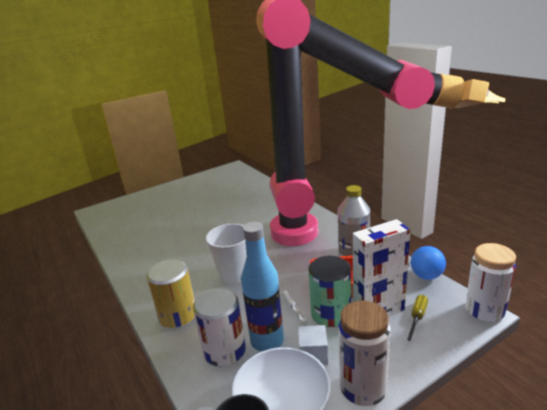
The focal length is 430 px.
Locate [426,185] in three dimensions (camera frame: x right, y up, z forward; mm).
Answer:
(715, 90, 2019)

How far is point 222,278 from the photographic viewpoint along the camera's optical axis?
0.911 m

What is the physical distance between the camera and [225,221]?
3.774ft

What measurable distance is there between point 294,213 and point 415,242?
4.396 feet

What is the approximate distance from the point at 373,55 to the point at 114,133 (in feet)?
7.301

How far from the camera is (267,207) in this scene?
120.3 centimetres

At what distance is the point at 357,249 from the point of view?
0.717 m

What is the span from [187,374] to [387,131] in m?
1.698

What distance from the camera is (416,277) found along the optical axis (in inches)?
34.52

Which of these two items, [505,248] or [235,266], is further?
[235,266]

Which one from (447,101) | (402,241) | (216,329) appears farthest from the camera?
(447,101)

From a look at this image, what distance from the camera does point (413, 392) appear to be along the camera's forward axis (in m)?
0.641

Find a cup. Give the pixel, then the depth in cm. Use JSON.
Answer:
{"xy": [228, 255], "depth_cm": 86.3}

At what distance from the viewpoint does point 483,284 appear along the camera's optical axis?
718 millimetres

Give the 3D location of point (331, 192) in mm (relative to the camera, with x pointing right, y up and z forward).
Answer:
(362, 78, 2703)

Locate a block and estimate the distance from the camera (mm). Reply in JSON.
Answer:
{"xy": [314, 342], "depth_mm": 686}

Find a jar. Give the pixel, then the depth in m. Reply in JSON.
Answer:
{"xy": [363, 353], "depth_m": 0.572}

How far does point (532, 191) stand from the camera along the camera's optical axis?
8.166 feet

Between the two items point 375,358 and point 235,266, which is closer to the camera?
point 375,358

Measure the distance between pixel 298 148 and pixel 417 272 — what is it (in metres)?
0.354
